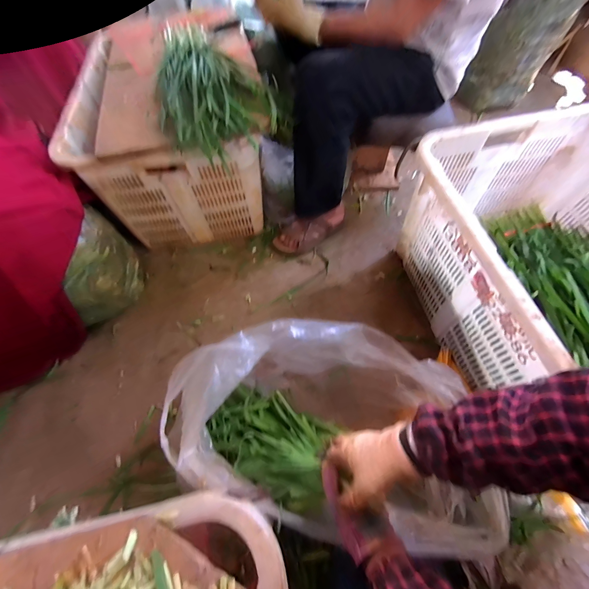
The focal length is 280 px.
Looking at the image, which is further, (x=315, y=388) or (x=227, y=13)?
(x=227, y=13)

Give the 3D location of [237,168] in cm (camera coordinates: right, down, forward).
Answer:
(-13.8, -30.4, 68.2)

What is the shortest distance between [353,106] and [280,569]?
0.78 metres

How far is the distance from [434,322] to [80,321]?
2.908 feet

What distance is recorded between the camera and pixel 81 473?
63.9 cm

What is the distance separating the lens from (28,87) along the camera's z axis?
733 millimetres

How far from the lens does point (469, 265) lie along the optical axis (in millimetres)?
530

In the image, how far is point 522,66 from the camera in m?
1.00

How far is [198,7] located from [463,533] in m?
1.49

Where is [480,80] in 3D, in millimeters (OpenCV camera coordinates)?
(709, -814, 1077)

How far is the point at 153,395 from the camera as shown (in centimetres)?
71.0

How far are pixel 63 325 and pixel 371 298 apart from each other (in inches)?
30.46

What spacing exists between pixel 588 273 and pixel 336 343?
0.53 metres

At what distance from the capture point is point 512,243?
0.67m

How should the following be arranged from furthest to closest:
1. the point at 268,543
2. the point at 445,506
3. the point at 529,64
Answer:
the point at 529,64
the point at 445,506
the point at 268,543

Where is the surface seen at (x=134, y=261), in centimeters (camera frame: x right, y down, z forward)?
(-44.8, -9.1, 78.9)

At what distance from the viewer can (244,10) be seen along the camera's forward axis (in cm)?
92.3

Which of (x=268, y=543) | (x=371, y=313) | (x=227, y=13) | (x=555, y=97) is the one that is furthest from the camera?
(x=555, y=97)

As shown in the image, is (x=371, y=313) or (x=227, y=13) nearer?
(x=371, y=313)

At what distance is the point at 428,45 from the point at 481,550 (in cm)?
98.3

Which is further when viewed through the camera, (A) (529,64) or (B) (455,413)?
(A) (529,64)

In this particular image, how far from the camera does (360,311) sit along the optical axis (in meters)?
0.79

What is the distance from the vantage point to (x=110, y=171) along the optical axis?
0.64 meters
